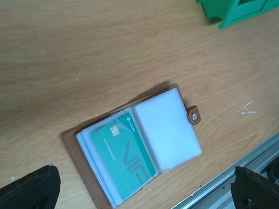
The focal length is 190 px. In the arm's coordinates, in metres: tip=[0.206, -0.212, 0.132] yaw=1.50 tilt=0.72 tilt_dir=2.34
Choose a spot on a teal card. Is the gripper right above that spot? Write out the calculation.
Teal card: at (126, 157)
Going straight down, the gripper lands at: (92, 148)
Error right in the picture: about 0.040 m
Error up in the picture: about -0.012 m
Picture right, in the arm's axes = (cos(yaw), sin(yaw)) = (cos(1.50), sin(1.50)) = (0.071, 0.997)
Picture up, in the arm's axes = (-sin(yaw), cos(yaw)) = (-0.997, 0.071)
Move = error right * picture right + error up * picture up = 0.040 * (0.071, 0.997) + (-0.012) * (-0.997, 0.071) = (0.015, 0.039) m
Goal = tip + move = (0.206, -0.212) + (0.015, 0.039) = (0.221, -0.173) m
Distance to move = sqrt(0.015^2 + 0.039^2) = 0.042 m
Lined up (within 0.02 m)? 0.042 >= 0.02, so no
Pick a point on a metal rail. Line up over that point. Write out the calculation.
Metal rail: at (259, 150)
Going straight down, the gripper lands at: (92, 148)
Error right in the picture: about 0.328 m
Error up in the picture: about -0.025 m
Picture right, in the arm's axes = (cos(yaw), sin(yaw)) = (cos(1.50), sin(1.50)) = (0.071, 0.997)
Picture up, in the arm's axes = (-sin(yaw), cos(yaw)) = (-0.997, 0.071)
Move = error right * picture right + error up * picture up = 0.328 * (0.071, 0.997) + (-0.025) * (-0.997, 0.071) = (0.048, 0.325) m
Goal = tip + move = (0.206, -0.212) + (0.048, 0.325) = (0.254, 0.113) m
Distance to move = sqrt(0.048^2 + 0.325^2) = 0.329 m
Lined up before the move (within 0.02 m)? 0.329 >= 0.02, so no
